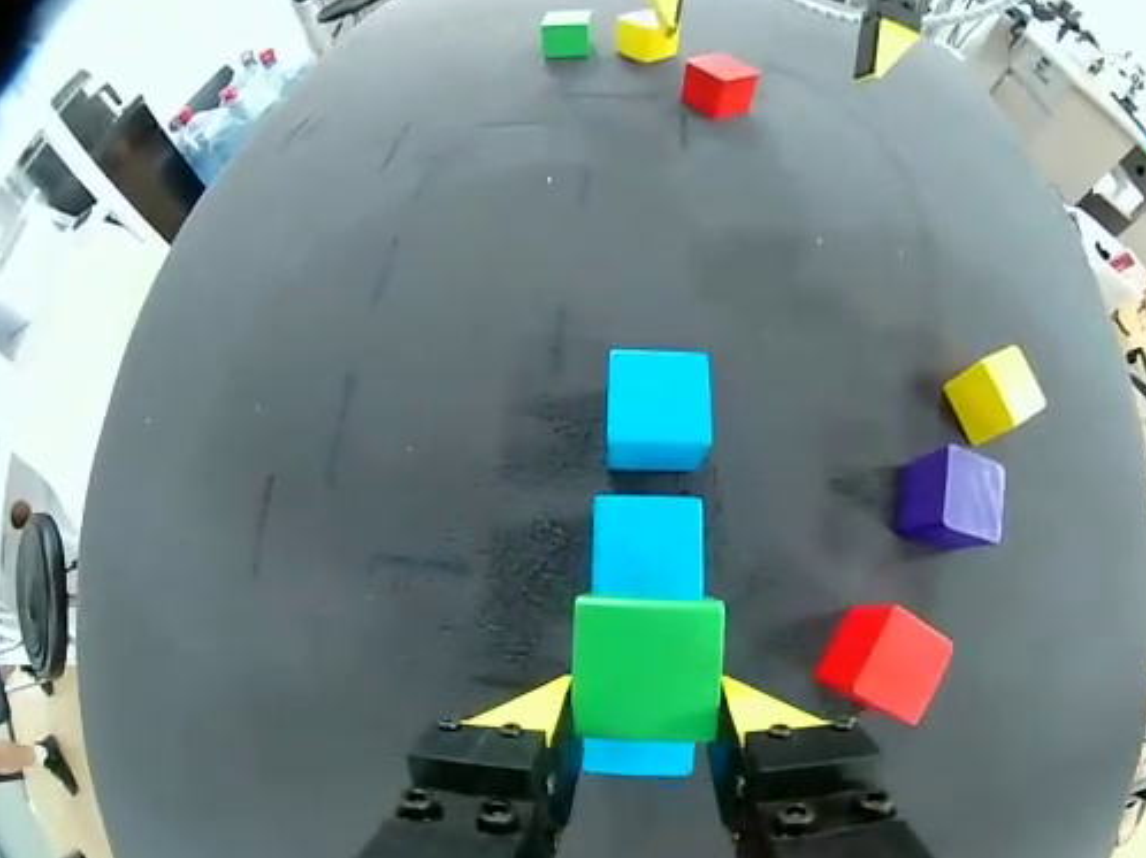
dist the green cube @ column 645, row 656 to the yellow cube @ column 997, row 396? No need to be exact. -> In the real scene, the green cube @ column 645, row 656 and the yellow cube @ column 997, row 396 are separated by 7 inches, point to point.
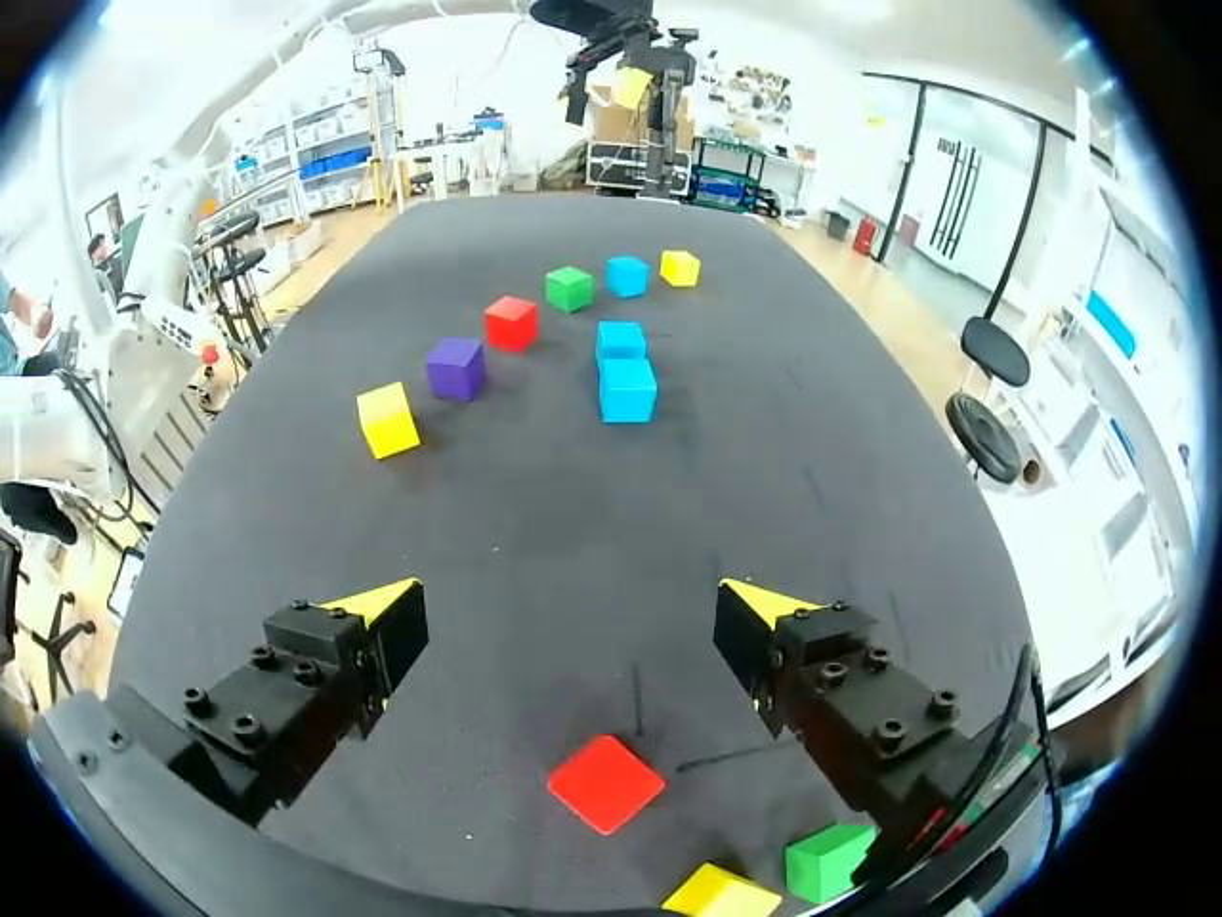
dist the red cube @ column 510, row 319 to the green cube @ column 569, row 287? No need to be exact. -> In the real scene, the red cube @ column 510, row 319 and the green cube @ column 569, row 287 are separated by 3 inches, point to point.
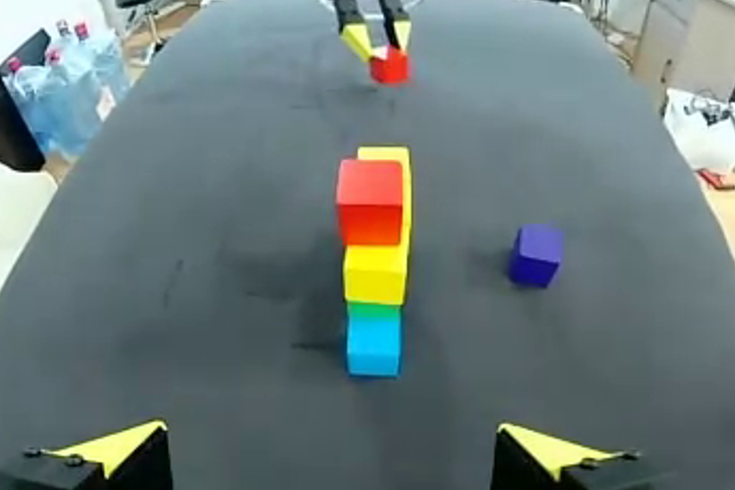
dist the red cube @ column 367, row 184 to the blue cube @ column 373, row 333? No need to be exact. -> In the real scene, the red cube @ column 367, row 184 and the blue cube @ column 373, row 333 are separated by 4 inches, point to point.
